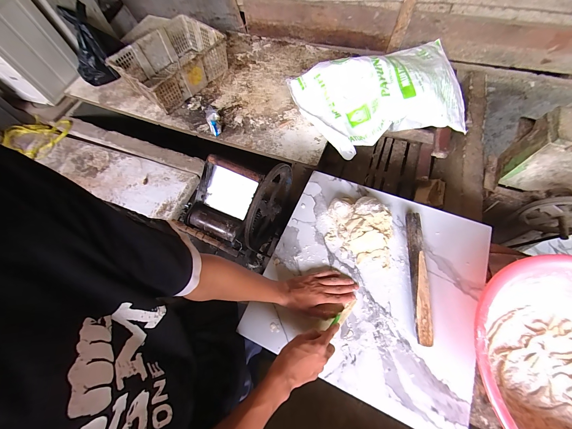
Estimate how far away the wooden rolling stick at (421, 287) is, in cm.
57.5
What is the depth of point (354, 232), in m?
0.590
